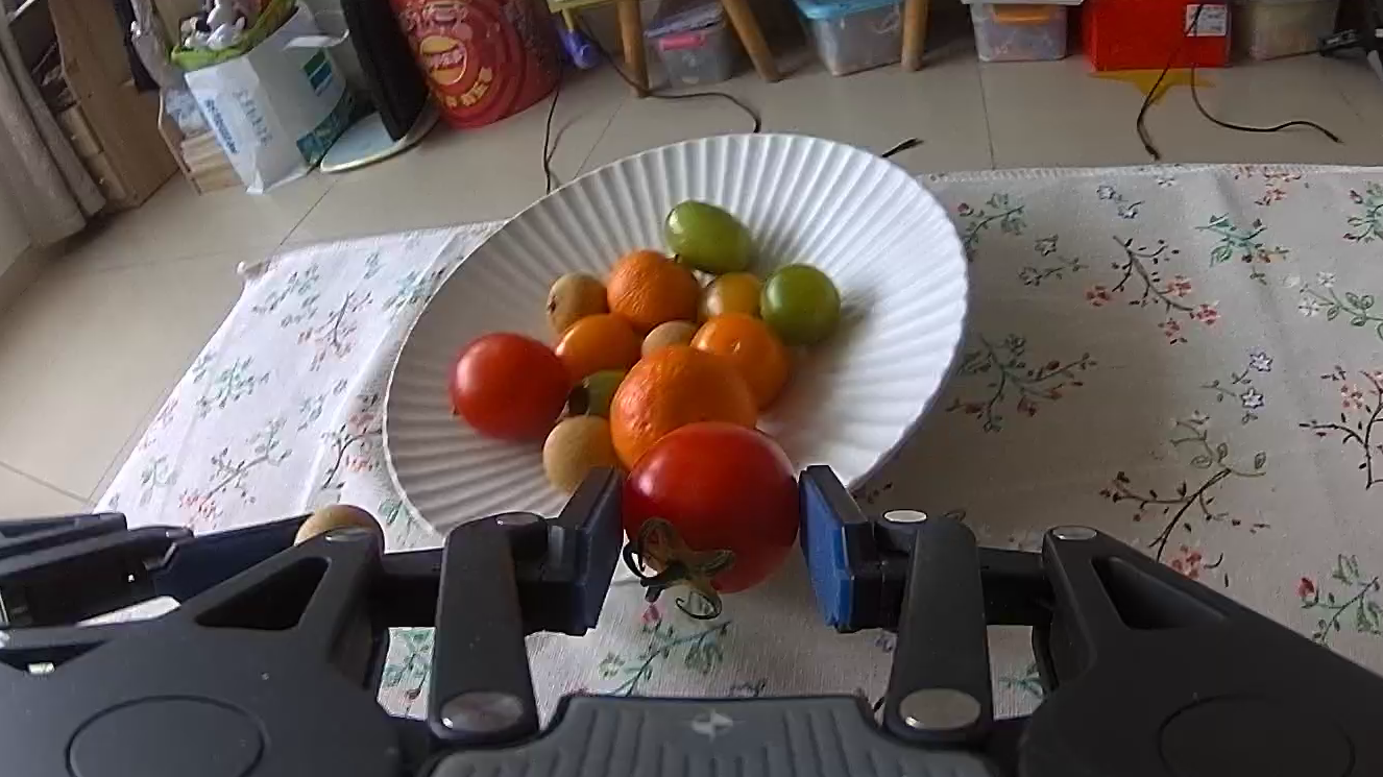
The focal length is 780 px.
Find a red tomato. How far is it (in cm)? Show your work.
Pixel: (711, 506)
Endpoints: (690, 548), (754, 431)
Size in pixels = sqrt((754 - 690)**2 + (548 - 431)**2) = 133 px
Actual size ~ 2.4 cm
Distance = focal length * actual size / size in pixels = 780 * 2.4 / 133 = 14.1 cm
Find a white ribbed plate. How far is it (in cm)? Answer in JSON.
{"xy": [883, 243], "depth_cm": 27.0}
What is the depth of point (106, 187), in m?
1.69
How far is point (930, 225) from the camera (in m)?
0.26
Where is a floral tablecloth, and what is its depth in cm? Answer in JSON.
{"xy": [1238, 347], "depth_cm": 23.5}
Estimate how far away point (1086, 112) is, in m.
0.94
